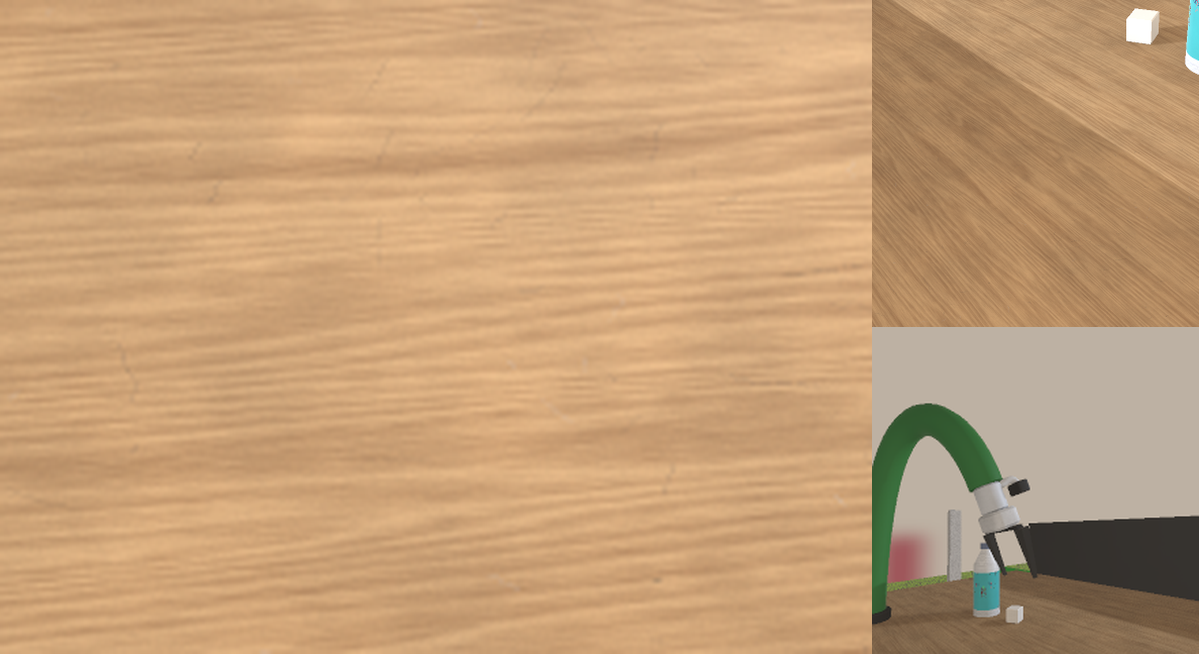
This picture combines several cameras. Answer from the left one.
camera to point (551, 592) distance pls 26.4 cm
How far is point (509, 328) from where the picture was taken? 27.9 cm
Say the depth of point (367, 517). 26.8 cm
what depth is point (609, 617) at 26.3 cm
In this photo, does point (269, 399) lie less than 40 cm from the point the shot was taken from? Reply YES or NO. YES
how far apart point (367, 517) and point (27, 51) 11.0 cm
